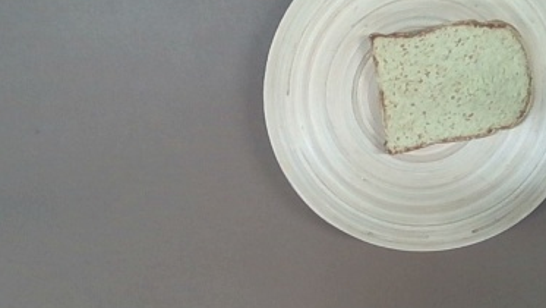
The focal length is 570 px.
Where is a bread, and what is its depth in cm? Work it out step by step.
Pixel: (454, 82)
Edges: (379, 94), (530, 72)
Span in the image = sqrt((530 - 379)^2 + (94 - 72)^2) = 153 px
Physical span: about 14.1 cm
Depth = focal length * physical span / span in the image = 570 * 14.1 / 153 = 52.5 cm
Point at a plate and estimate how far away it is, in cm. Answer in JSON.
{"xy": [441, 197], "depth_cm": 57.1}
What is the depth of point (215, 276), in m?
0.635
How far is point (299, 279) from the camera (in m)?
0.630
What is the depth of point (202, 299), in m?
0.642
